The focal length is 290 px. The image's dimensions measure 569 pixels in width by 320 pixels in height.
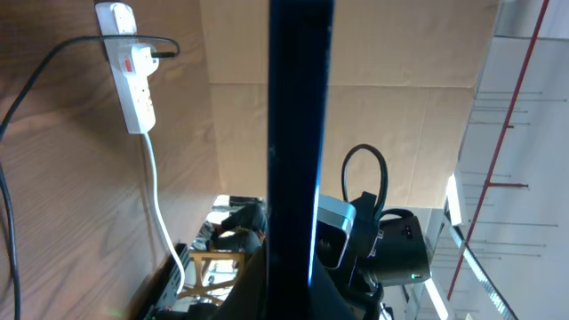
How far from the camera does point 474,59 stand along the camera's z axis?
2.510 ft

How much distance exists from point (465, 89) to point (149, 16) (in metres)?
0.81

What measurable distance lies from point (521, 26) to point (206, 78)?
303.8cm

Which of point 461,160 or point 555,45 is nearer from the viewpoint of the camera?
point 555,45

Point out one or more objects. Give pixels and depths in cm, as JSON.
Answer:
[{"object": "narrow white power strip", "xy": [136, 89], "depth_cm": 48.1}]

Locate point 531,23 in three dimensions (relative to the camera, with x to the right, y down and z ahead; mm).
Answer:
(2163, -1210, 2530)

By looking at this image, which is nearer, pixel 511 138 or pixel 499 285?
pixel 511 138

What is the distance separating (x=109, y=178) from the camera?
0.46m

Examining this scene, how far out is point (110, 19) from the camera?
1.378 feet

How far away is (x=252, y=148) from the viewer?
984 millimetres

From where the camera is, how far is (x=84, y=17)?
1.315 ft

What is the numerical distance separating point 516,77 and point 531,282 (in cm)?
246.3

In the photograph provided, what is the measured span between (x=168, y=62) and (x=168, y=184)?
0.897 feet

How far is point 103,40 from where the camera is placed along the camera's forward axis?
0.44 metres

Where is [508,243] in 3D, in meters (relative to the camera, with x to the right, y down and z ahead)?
(2.584, 0.962, 3.319)

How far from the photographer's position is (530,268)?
11.048 ft

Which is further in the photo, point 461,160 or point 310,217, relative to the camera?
point 461,160

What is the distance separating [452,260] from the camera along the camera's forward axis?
139.44 inches
